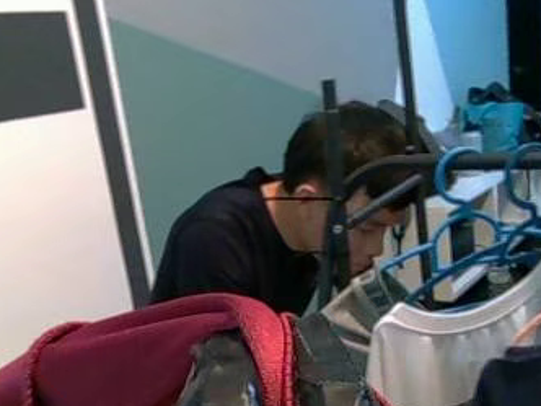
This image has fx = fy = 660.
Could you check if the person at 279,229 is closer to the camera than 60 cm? no
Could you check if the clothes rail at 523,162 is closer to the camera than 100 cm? yes
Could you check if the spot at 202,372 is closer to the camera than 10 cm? yes
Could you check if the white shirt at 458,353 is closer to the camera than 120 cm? yes
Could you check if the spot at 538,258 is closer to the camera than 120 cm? yes
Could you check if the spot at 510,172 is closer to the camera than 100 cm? yes
